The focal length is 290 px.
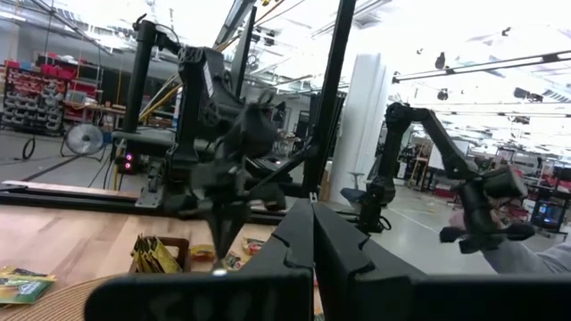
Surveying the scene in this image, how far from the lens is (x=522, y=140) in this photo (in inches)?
171.65

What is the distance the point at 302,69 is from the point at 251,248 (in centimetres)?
440.5

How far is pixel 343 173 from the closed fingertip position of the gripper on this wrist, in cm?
350.6

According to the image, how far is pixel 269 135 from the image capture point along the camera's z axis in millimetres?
429

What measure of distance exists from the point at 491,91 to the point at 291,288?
5420 mm

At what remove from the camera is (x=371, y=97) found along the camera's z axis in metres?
3.416

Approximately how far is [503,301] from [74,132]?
180.91 inches

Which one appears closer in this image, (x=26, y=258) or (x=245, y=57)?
(x=26, y=258)

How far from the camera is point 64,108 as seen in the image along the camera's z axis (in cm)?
371.3

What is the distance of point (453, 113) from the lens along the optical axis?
455.7 centimetres

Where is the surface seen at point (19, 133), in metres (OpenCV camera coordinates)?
(-3.366, -0.370, 3.579)

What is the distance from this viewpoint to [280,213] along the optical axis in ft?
2.705

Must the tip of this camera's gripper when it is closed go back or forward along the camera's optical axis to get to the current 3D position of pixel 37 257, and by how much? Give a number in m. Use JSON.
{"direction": "forward", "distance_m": 0.325}

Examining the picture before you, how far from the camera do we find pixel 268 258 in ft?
0.210

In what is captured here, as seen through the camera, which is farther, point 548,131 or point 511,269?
point 548,131

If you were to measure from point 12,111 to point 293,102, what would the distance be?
363.6 cm

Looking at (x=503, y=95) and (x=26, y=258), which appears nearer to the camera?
(x=26, y=258)

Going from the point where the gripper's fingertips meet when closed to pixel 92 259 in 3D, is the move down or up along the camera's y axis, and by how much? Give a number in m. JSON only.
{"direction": "down", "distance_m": 0.137}

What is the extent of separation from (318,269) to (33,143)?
465.1 centimetres

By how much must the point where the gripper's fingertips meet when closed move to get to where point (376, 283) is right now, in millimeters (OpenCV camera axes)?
(6, 3, -58)

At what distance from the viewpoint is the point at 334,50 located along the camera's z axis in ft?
2.456

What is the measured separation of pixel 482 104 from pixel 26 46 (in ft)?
21.420

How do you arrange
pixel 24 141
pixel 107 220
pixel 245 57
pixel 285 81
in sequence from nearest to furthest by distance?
pixel 107 220 → pixel 245 57 → pixel 24 141 → pixel 285 81

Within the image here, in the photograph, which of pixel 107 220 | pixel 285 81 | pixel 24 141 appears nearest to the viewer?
pixel 107 220

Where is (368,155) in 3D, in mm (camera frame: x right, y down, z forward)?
(985, -88, 3520)

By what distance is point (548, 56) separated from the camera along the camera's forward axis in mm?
3679

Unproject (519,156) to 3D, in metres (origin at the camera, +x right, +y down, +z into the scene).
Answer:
(3.546, -0.097, 4.372)
